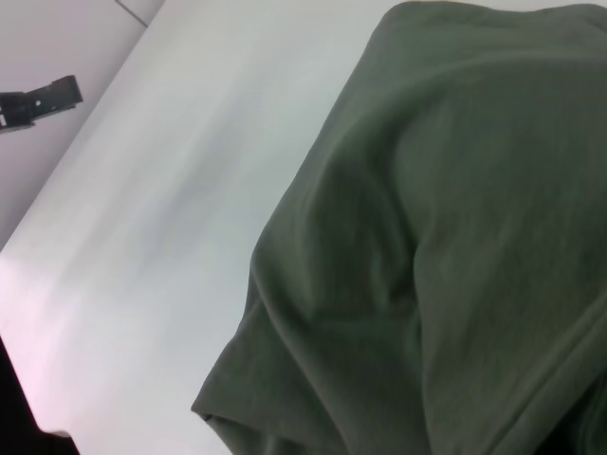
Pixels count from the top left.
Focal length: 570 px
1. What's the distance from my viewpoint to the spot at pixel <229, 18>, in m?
Its depth is about 0.643 m.
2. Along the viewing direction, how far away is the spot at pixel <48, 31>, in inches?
Roughly 32.1 in.
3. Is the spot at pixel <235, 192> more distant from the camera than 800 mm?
No.
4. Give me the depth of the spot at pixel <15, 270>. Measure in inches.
Somewhere near 28.2 in.
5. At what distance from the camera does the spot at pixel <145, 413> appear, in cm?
It's roughly 38.6 cm from the lens.
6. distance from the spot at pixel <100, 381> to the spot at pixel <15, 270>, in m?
Around 0.343 m.
